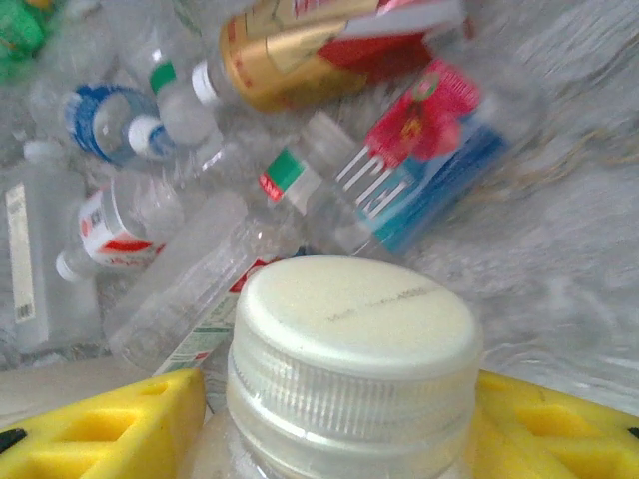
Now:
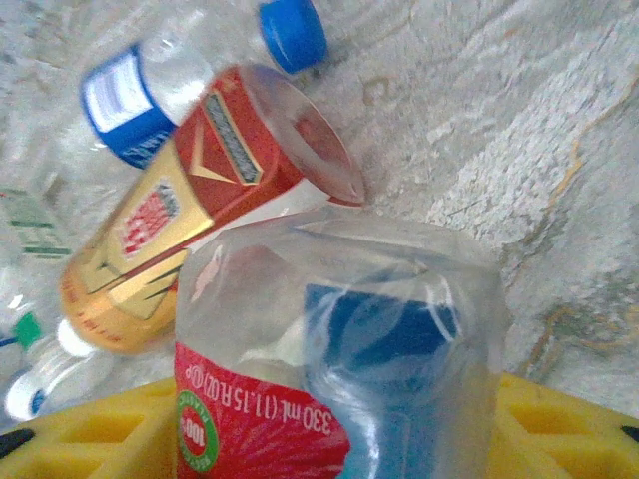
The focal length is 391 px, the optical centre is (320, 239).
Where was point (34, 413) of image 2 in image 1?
[146, 145]
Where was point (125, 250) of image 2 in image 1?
[295, 9]
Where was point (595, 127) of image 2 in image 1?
out of view
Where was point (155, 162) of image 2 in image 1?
out of view
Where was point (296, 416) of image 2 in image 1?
out of view
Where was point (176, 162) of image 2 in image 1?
out of view
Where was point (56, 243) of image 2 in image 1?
[192, 26]
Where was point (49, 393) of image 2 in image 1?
[166, 129]
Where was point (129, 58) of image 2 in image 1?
out of view
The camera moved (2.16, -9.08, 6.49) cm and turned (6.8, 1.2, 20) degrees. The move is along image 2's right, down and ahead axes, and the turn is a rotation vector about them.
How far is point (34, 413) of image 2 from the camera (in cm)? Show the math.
In image 1: (146, 145)
Lens distortion: small
Corrected for the turn = (146, 145) rotated by (-6.8, -1.2, -20) degrees = (125, 257)
Parallax in y = 257 - 413 = -156 px
Pixels from centre = 257 - 239 = 18 px
Depth = (focal length * move down - pixels from centre * move ahead) / parallax = (391 * (-9.08) - 18 * 6.49) / (-156) = (-3550.28 - 116.82) / (-156) = -3667.1 / (-156) = 23.5 cm
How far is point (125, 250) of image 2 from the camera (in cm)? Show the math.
In image 1: (295, 9)
Lens distortion: small
Corrected for the turn = (295, 9) rotated by (-6.8, -1.2, -20) degrees = (223, 88)
Parallax in y = 88 - 250 = -162 px
Pixels from centre = 88 - 239 = -151 px
Depth = (focal length * move down - pixels from centre * move ahead) / parallax = (391 * (-9.08) - (-151) * 6.49) / (-162) = (-3550.28 - (-979.99)) / (-162) = -2570.29 / (-162) = 15.9 cm
